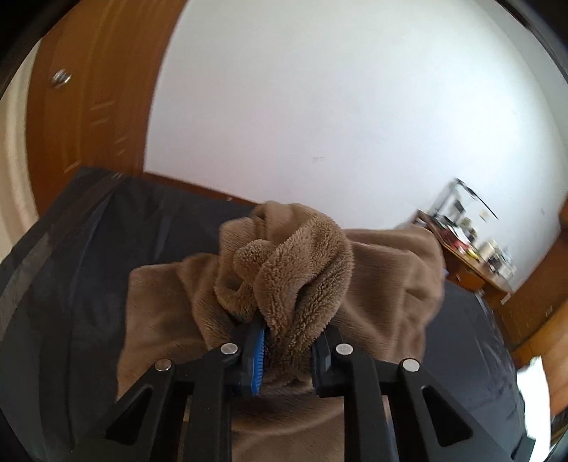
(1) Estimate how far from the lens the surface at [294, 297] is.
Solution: Somewhere near 93 mm.
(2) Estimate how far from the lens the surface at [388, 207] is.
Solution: Somewhere near 1440 mm.
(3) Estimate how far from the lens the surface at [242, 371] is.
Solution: Somewhere near 68 mm.
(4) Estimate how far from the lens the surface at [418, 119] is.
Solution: Somewhere near 995 mm.
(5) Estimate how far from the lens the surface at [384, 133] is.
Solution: Somewhere near 1101 mm.
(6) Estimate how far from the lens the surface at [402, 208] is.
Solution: Somewhere near 1429 mm.
